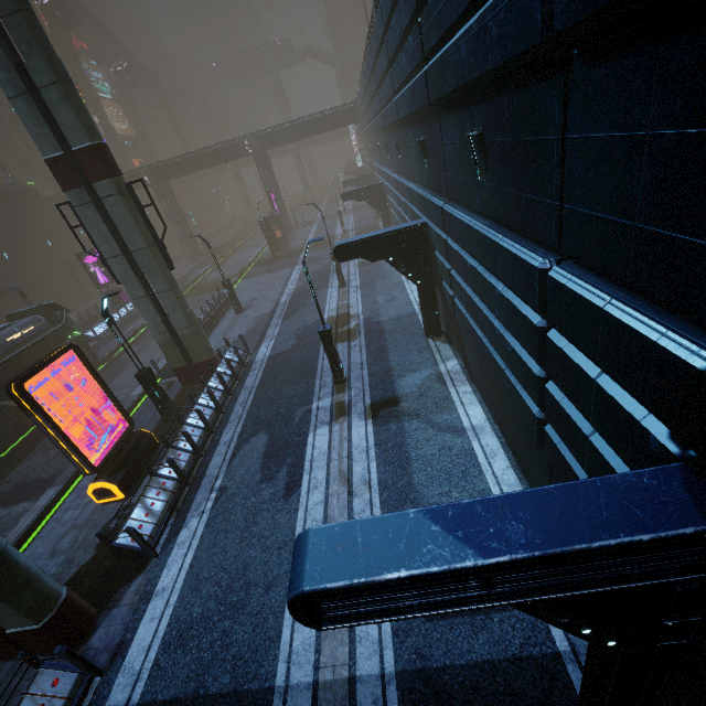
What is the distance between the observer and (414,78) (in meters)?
10.1

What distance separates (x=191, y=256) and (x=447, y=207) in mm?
47240

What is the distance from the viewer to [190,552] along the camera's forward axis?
30.7 feet

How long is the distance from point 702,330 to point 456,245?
23.8 ft

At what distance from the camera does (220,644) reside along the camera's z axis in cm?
729

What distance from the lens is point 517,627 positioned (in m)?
6.32

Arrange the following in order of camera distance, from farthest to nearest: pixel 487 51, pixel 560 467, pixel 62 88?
1. pixel 62 88
2. pixel 560 467
3. pixel 487 51

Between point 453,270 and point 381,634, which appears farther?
point 453,270

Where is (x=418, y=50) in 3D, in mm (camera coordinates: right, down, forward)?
(1612, -7439, 8672)

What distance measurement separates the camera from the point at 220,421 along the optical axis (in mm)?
14148

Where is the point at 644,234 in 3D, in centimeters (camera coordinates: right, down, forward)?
(265, -108, 321)

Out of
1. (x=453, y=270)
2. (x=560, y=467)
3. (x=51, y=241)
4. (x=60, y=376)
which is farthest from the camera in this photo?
(x=51, y=241)

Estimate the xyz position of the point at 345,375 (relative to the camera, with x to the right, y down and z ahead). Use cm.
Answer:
(-29, 92, 1433)

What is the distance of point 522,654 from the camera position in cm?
599

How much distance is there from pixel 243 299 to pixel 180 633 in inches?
905

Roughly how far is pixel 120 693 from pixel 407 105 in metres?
16.8

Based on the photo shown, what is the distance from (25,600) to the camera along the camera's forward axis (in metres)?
7.09

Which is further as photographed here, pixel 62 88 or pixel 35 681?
pixel 62 88

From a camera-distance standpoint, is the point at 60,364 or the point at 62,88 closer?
the point at 62,88

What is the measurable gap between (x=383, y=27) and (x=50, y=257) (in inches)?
1853

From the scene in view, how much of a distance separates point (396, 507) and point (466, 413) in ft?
12.7

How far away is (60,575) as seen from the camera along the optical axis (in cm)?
977

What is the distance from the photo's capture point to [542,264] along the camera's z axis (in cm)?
494
